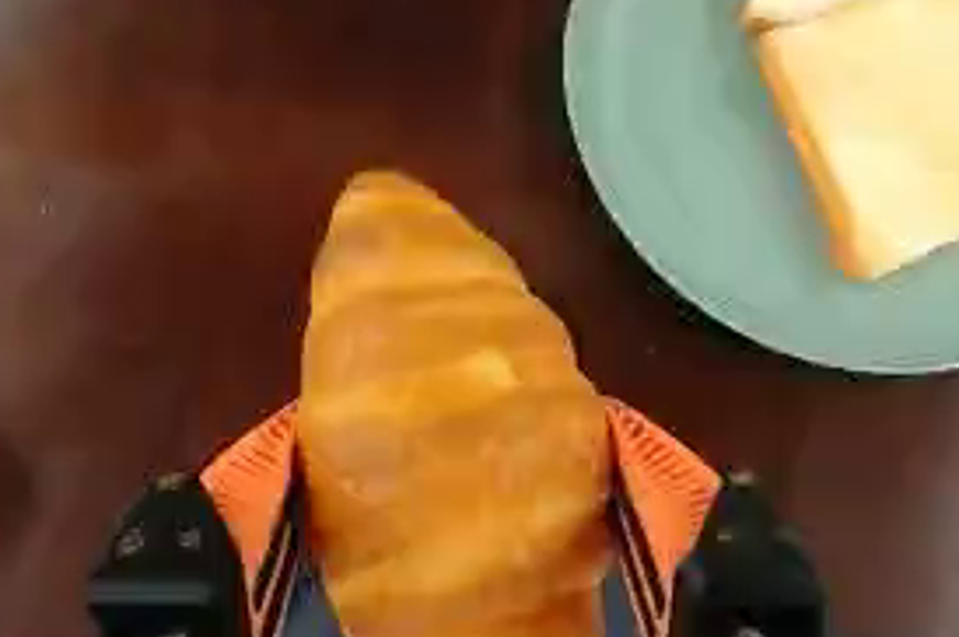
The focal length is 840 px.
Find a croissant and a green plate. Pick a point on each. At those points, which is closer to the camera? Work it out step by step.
Croissant: pixel (449, 418), depth ≈ 15.9 cm
Green plate: pixel (691, 166), depth ≈ 36.2 cm
Compare the depths: 15.9 < 36.2
Answer: croissant
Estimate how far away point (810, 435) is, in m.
0.344
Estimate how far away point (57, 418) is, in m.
0.334
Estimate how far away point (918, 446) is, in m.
0.345
